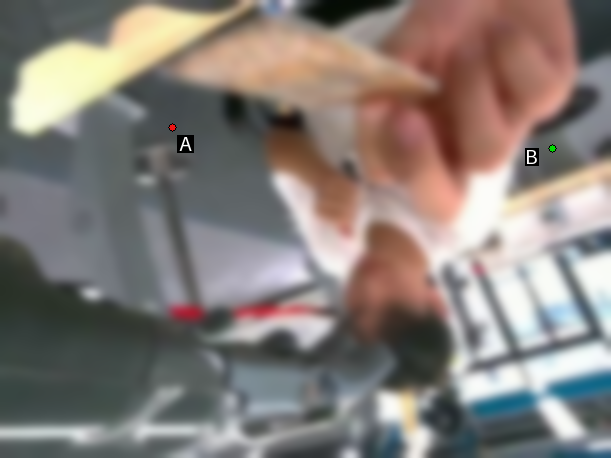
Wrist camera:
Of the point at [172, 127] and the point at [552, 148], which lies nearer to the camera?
the point at [172, 127]
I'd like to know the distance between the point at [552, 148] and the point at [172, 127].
~6.7 feet
